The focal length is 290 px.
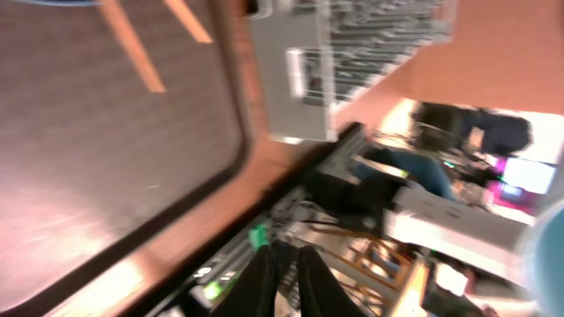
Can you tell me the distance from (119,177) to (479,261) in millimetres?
384

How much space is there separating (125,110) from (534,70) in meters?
0.811

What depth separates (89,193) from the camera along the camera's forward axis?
23.9 cm

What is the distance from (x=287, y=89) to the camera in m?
0.337

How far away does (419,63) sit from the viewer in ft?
2.572

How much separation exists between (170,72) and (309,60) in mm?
142

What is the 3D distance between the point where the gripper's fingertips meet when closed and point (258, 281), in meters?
0.024

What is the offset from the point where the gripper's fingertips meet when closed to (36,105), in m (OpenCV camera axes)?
(-0.173, -0.072, 0.104)

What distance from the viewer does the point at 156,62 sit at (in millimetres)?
255

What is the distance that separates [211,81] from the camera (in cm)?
30.4

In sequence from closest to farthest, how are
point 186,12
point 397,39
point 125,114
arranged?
point 186,12, point 125,114, point 397,39

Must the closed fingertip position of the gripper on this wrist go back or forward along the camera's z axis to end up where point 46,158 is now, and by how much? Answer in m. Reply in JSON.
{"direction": "forward", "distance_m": 0.115}

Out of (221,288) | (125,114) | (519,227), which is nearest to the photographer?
(125,114)

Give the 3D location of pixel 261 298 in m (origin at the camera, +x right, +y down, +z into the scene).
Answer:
(-0.005, 0.033, 0.066)

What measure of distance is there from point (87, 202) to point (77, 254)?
4.7cm

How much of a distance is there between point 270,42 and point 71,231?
10.30 inches

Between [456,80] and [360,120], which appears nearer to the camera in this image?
[360,120]

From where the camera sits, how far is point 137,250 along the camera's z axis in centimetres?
27.3

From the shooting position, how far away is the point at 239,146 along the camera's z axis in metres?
0.357

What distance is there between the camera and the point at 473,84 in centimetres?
72.1

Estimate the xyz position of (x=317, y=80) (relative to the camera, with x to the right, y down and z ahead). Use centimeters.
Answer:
(3.7, -8.6, 31.5)

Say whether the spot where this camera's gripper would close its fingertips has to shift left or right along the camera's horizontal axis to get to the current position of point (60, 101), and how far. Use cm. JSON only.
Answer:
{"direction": "left", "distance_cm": 16.4}

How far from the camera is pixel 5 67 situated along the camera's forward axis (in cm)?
18.3

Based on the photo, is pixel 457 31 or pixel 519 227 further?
pixel 457 31

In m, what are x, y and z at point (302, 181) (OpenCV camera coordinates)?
(0.029, 0.036, 0.452)

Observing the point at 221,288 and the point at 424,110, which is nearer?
the point at 221,288

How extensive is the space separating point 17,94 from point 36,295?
0.159 meters
